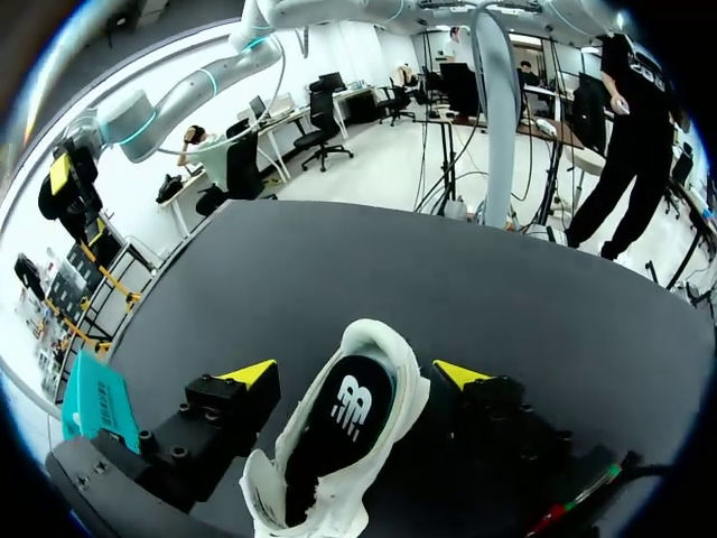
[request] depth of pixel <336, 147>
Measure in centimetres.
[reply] 281cm
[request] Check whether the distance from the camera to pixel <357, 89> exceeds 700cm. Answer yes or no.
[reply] no
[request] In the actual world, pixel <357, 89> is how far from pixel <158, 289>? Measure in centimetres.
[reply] 458cm
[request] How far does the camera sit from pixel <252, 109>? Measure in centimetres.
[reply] 232cm
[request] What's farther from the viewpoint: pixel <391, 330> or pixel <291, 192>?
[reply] pixel <291, 192>
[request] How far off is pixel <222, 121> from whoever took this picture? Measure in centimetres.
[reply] 220cm
